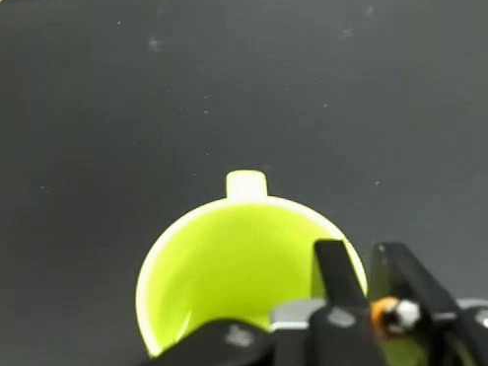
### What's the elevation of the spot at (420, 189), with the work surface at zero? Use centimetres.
roughly 0.0cm

